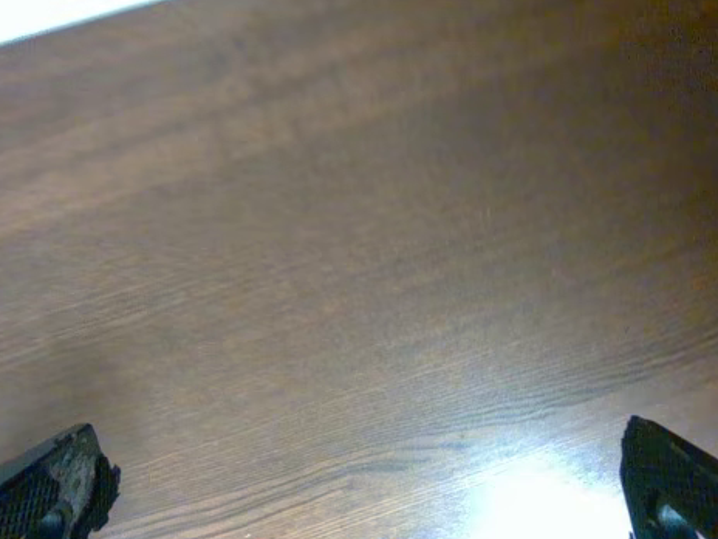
Q1. Is the surface at x=483, y=140 less than 20 cm from the camera? Write 1 for yes and 0 for no.
A1. 0

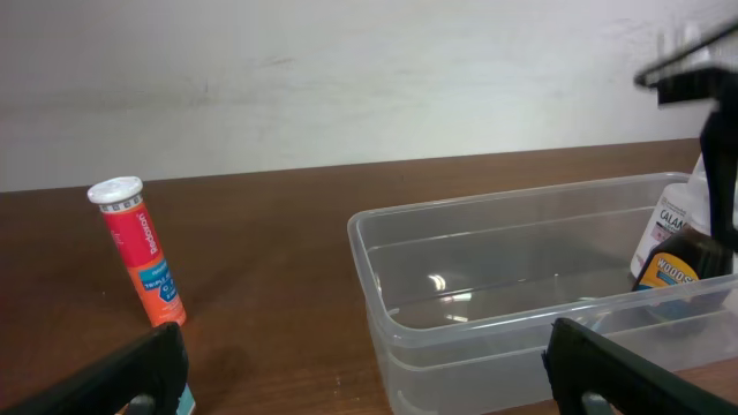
Q2. Is the surface at x=185, y=276 less than 20 cm from the camera? Write 1 for yes and 0 for no.
A2. 0

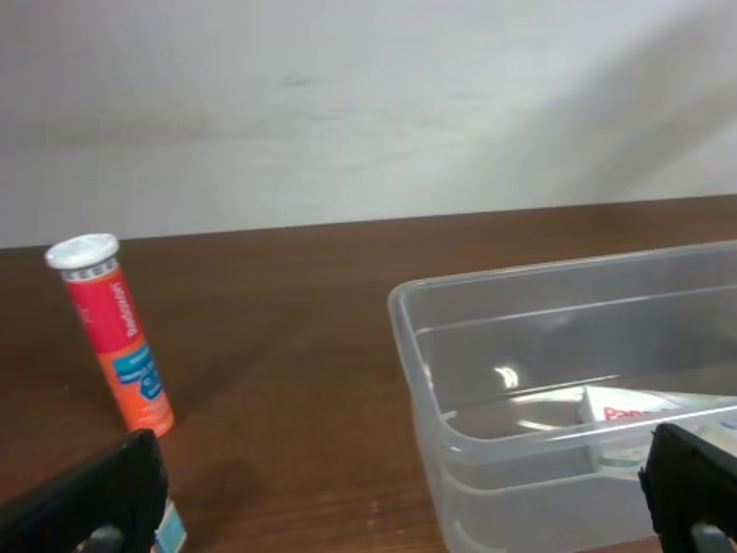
Q3. Is the surface at x=662, y=172 less than 30 cm from the camera? Write 1 for yes and 0 for no.
A3. 0

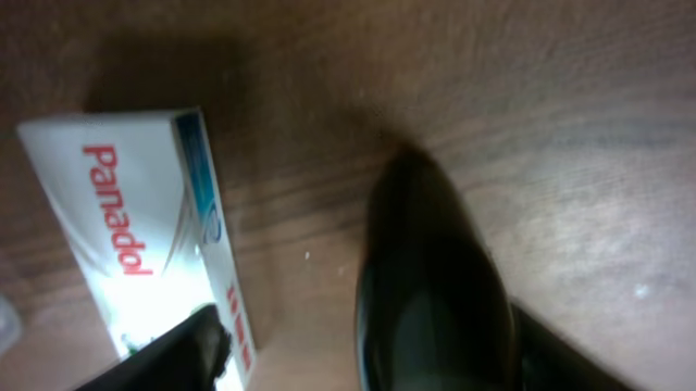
Q4. Is the surface at x=270, y=148 less than 6 cm from the camera? Write 1 for yes and 0 for no.
A4. 0

